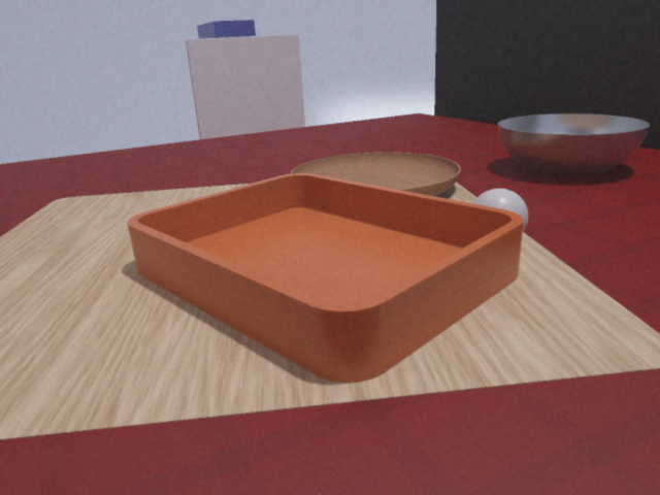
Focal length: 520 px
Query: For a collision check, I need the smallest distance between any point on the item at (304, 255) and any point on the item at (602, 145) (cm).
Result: approx. 18 centimetres
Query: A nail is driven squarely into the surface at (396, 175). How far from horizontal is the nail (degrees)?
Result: approx. 89 degrees
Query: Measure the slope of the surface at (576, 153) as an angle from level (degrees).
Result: approx. 66 degrees
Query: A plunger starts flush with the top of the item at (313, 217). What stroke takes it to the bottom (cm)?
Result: approx. 3 centimetres
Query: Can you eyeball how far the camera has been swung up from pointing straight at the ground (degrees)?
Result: approx. 69 degrees
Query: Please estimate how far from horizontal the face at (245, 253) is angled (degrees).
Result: approx. 0 degrees
